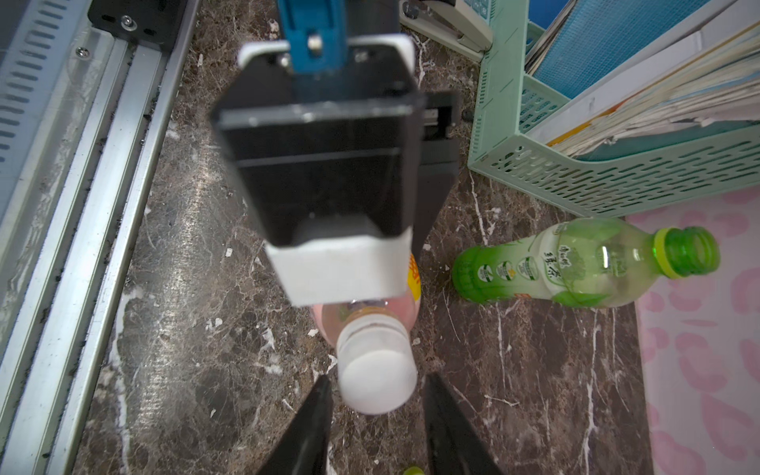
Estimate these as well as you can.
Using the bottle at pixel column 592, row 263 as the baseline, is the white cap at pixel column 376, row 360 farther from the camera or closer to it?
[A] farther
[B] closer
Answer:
B
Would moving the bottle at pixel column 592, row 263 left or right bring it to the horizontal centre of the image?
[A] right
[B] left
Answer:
B
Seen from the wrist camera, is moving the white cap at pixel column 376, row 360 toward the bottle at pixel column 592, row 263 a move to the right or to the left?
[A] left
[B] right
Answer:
B
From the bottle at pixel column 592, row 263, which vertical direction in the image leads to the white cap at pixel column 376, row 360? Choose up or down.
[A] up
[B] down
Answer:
B
